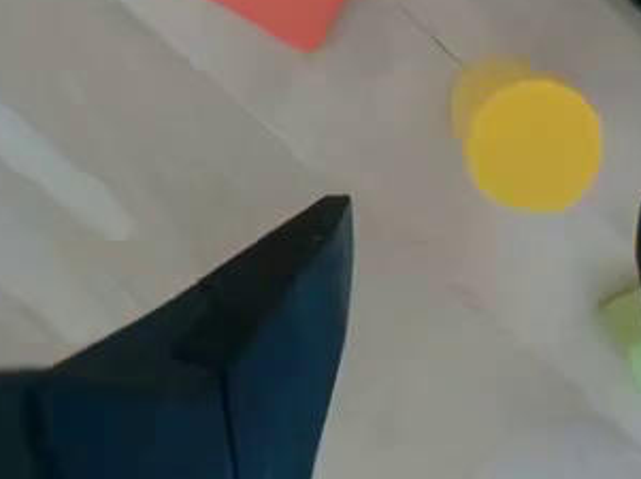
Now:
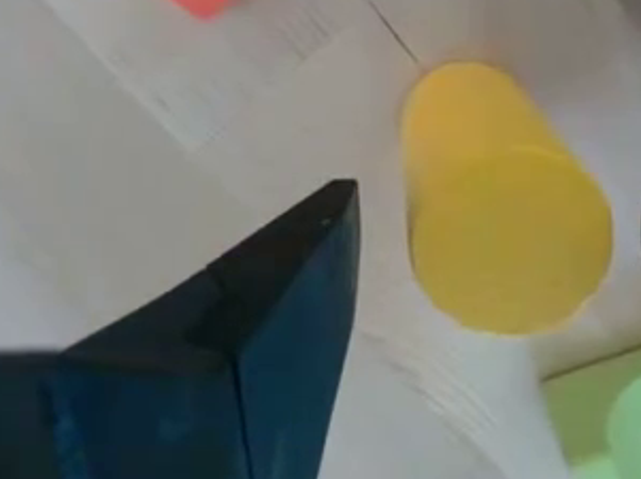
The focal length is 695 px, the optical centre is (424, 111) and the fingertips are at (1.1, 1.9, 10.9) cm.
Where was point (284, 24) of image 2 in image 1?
[362, 51]
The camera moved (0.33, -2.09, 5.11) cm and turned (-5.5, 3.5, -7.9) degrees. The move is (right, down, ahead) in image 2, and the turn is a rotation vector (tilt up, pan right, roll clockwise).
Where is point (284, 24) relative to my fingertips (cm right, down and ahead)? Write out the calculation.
Same point in image 1: (362, 51)
Lens distortion: small
With the camera's turn undone = (362, 51) rotated by (5.5, -3.5, 7.9) degrees = (332, -29)
Parallax in y = -29 - 24 = -53 px
Pixels from centre = -29 - 111 = -140 px
Depth = (focal length × move down - pixels from centre × move ahead) / parallax = (695 × (-2.09) - (-140) × 5.11) / (-53) = (-1452.55 - (-715.4)) / (-53) = -737.15 / (-53) = 13.9 cm
Right of the camera = (x - centre x) × depth / focal length = (284 - 424) × 13.9 / 695 = -2.8 cm
Down from the camera = (y - centre y) × depth / focal length = (24 - 111) × 13.9 / 695 = -1.7 cm
Offset = (right, down, depth) - fingertips = (-2.8, -1.7, 13.9) - (1.1, 1.9, 10.9) = (-3.9, -3.6, 3.0) cm
Between the fingers? no
